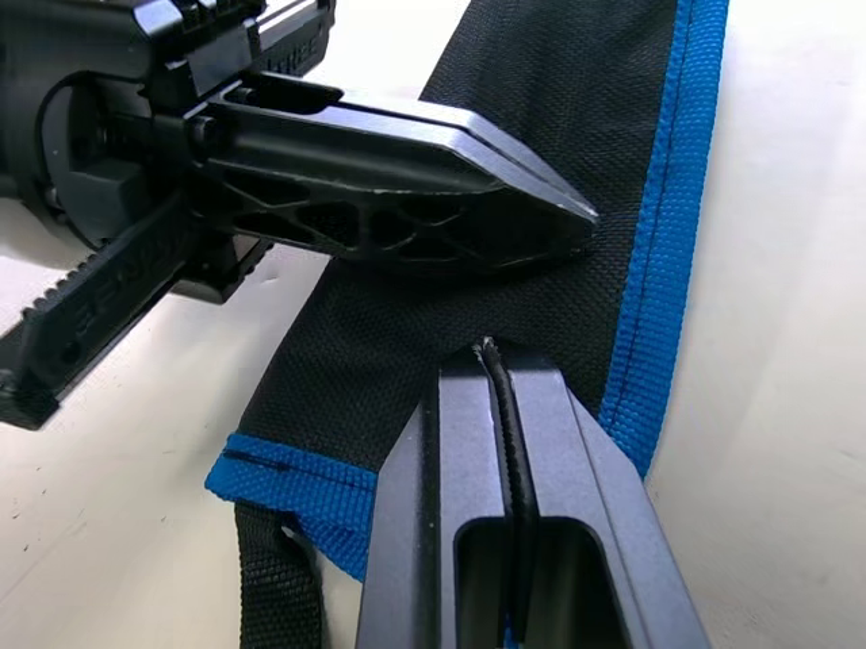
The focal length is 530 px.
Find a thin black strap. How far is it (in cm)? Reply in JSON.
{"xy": [280, 591], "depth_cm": 9.5}
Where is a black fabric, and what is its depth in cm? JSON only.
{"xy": [566, 75], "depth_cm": 12.9}
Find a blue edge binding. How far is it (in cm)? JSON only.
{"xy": [329, 494], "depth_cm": 9.7}
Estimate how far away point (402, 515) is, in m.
0.060
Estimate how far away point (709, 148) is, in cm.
10.8
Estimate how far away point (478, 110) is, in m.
0.133
